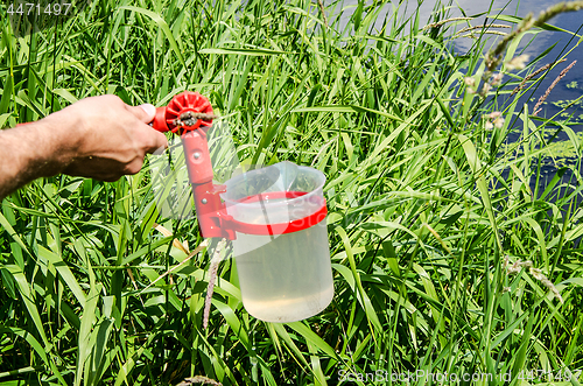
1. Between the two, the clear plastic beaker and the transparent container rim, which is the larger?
the clear plastic beaker
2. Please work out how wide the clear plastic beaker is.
around 3.9in
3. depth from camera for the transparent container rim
around 26.0in
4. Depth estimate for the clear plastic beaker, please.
around 26.8in
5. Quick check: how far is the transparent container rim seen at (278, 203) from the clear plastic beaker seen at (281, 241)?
around 1.7in
